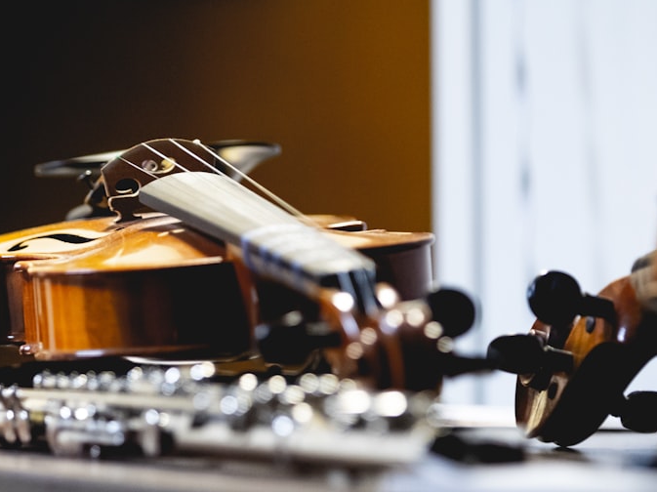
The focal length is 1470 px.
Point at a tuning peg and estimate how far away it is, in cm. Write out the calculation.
Location: (564, 300)
Edges: (527, 292), (616, 312)
Apparent size = √((616 − 527)² + (312 − 292)²) = 91 px
Physical size ≈ 3.4 cm
Depth = focal length × physical size ÷ apparent size = 1470 × 3.4 ÷ 91 = 54.9 cm
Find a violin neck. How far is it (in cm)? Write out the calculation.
Location: (263, 233)
Edges: (153, 181), (372, 288)
Apparent size = √((372 − 153)² + (288 − 181)²) = 244 px
Physical size ≈ 8.9 cm
Depth = focal length × physical size ÷ apparent size = 1470 × 8.9 ÷ 244 = 53.6 cm
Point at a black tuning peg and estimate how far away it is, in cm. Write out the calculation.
Location: (527, 355)
Edges: (488, 349), (572, 362)
Apparent size = √((572 − 488)² + (362 − 349)²) = 85 px
Physical size ≈ 3.2 cm
Depth = focal length × physical size ÷ apparent size = 1470 × 3.2 ÷ 85 = 55.3 cm
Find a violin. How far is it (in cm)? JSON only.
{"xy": [187, 280], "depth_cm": 55.8}
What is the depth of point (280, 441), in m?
0.450
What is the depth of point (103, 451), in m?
0.503
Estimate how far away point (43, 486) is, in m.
0.465
